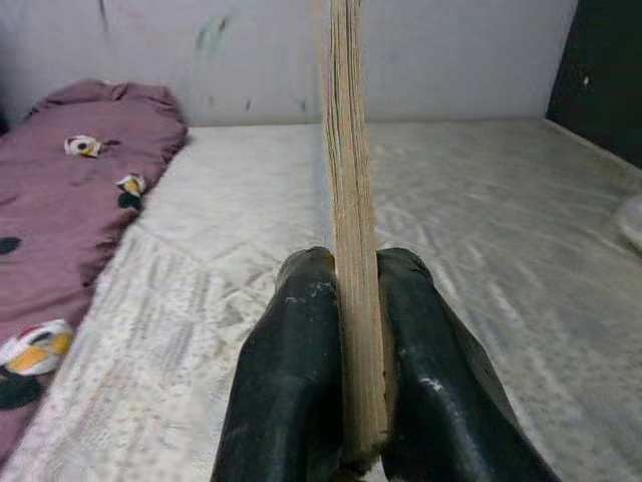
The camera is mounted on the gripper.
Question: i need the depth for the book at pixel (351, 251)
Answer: 0.077 meters

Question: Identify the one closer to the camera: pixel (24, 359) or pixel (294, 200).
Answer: pixel (24, 359)

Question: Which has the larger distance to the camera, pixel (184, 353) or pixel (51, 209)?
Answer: pixel (51, 209)

